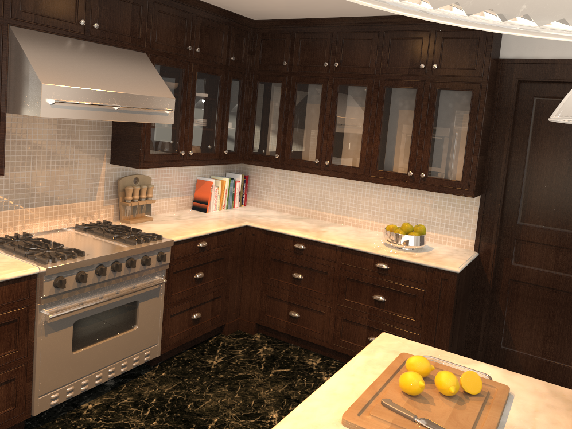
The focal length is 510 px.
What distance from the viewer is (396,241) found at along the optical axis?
11.9 feet

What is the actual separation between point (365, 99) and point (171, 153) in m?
1.52

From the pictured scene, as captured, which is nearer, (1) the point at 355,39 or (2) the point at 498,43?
(2) the point at 498,43

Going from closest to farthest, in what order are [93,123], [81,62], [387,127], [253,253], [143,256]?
[81,62]
[143,256]
[93,123]
[387,127]
[253,253]

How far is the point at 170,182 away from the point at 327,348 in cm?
182

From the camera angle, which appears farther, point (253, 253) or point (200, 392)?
point (253, 253)

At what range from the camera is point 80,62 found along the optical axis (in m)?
2.77

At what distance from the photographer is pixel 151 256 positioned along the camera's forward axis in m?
3.23

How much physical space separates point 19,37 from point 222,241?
78.6 inches

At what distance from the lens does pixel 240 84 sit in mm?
4273

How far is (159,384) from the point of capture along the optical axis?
3381mm

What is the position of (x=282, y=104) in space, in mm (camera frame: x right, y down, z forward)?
(-29, -931, 4207)

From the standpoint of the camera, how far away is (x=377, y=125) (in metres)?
3.79

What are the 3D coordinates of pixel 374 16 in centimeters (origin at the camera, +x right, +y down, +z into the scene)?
(67, -148, 368)

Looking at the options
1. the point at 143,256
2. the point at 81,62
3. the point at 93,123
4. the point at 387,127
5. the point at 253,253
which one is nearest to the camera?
the point at 81,62

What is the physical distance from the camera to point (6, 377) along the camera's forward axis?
2.61 meters

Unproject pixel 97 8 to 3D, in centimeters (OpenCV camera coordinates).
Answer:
(-114, -124, 295)

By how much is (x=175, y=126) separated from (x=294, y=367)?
1.95 metres

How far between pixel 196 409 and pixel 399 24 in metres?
2.93

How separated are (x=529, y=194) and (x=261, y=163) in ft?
6.98

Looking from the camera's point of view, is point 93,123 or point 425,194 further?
point 425,194

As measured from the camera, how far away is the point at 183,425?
2983 mm

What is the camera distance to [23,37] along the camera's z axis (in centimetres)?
256
